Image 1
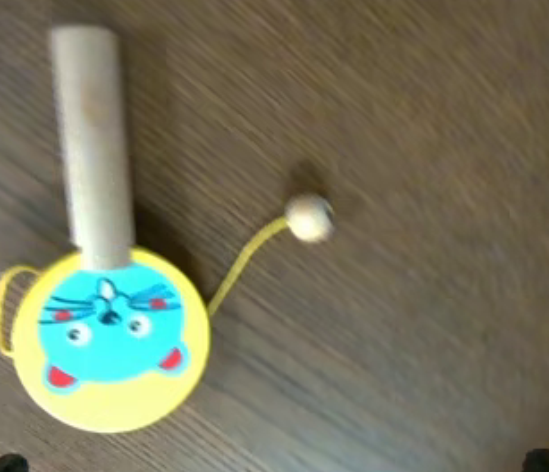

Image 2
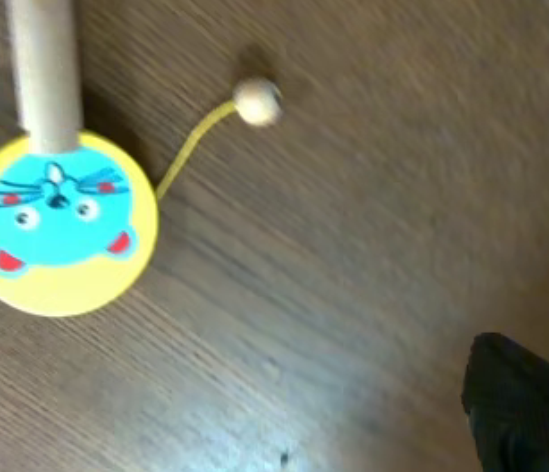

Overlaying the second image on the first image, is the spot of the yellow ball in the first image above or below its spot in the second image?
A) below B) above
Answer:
A) below
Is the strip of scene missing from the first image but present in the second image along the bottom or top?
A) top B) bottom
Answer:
B) bottom
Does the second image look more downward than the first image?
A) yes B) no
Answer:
A) yes
